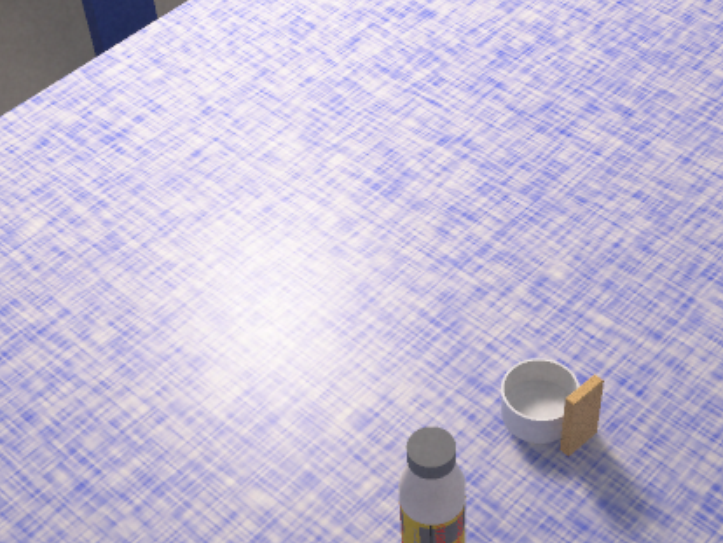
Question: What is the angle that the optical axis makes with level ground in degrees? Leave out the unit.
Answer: 47

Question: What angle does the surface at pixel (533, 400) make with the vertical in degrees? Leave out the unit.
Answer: 90

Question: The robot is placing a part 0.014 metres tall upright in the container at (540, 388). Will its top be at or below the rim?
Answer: Yes

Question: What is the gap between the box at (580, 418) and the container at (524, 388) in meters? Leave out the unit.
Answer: 0.005

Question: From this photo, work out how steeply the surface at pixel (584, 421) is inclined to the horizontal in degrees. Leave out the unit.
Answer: 90

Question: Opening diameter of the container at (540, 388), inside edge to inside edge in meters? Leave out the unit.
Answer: 0.053

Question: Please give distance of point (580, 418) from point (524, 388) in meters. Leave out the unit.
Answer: 0.070

